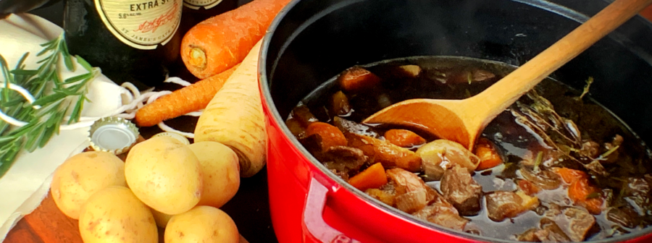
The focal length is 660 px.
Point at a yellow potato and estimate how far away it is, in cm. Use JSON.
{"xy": [164, 175], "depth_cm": 34.3}
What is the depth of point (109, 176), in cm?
36.9
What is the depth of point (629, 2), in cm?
38.0
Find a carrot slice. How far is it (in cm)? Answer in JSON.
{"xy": [358, 79], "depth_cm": 45.4}
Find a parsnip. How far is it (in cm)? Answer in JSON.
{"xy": [238, 117], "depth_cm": 42.7}
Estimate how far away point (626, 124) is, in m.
0.445
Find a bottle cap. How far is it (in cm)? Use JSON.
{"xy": [113, 135], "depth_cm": 44.3}
